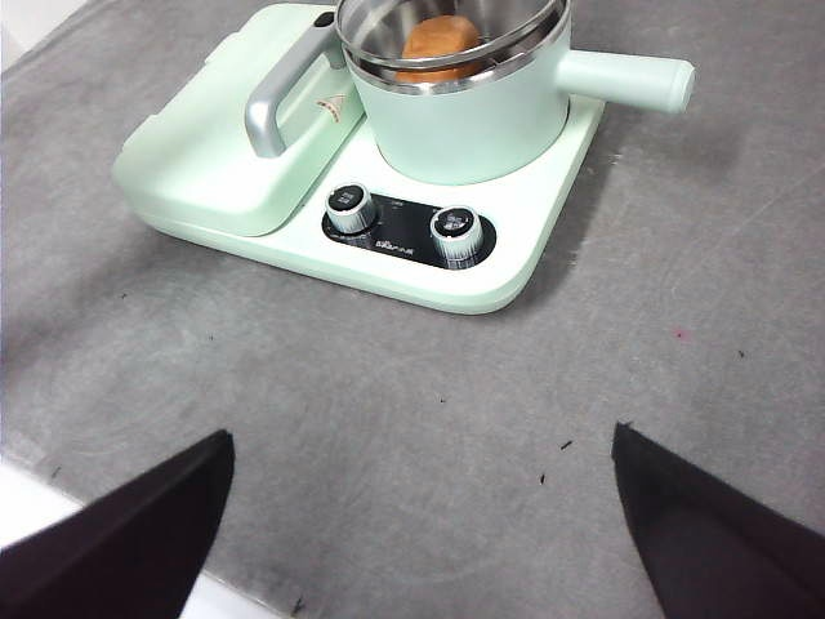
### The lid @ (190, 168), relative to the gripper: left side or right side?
left

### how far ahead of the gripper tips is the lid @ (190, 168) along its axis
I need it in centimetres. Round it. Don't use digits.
thirty-five centimetres

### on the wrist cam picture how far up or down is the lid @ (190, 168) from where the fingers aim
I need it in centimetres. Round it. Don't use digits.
one centimetre up

